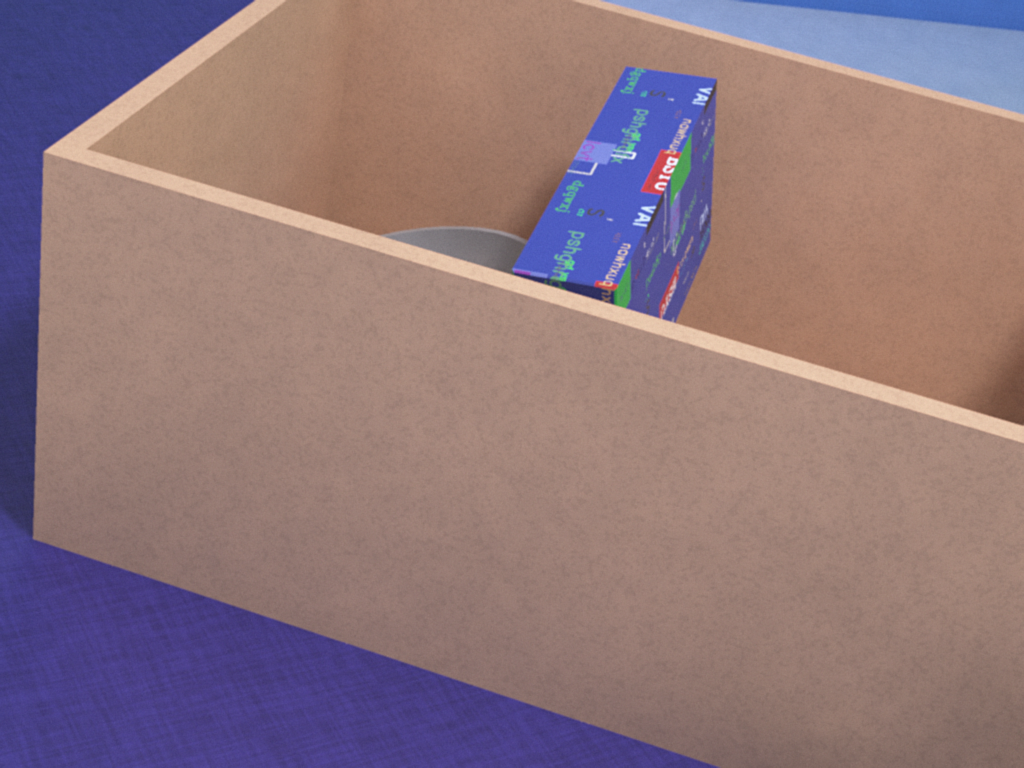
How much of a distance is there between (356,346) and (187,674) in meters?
0.14

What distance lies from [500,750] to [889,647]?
0.14 meters

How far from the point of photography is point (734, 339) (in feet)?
2.79

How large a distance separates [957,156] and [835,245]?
74 mm

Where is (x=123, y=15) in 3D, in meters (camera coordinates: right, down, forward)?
(-0.264, -0.250, 1.110)

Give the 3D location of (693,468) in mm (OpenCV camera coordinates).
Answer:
(61, 28, 550)

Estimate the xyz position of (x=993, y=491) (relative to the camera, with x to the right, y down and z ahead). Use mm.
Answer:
(154, 34, 524)

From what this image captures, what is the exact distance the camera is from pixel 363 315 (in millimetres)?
556

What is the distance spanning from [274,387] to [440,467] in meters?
0.07

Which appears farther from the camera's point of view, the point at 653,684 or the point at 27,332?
the point at 27,332

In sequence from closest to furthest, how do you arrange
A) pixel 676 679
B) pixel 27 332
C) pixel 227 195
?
1. pixel 227 195
2. pixel 676 679
3. pixel 27 332

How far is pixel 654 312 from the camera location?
0.71 m

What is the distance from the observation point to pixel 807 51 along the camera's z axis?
381.5 centimetres

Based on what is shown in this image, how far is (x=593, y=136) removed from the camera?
2.331 ft

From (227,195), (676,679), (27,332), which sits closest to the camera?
(227,195)

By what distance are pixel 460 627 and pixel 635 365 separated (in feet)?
0.45

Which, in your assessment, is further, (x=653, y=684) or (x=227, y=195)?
(x=653, y=684)

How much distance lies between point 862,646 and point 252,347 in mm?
237

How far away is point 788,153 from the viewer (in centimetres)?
79.3

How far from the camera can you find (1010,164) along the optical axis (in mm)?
766

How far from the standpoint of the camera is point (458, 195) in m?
0.85

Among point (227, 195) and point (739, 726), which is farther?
point (739, 726)

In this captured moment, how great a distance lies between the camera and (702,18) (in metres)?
3.88
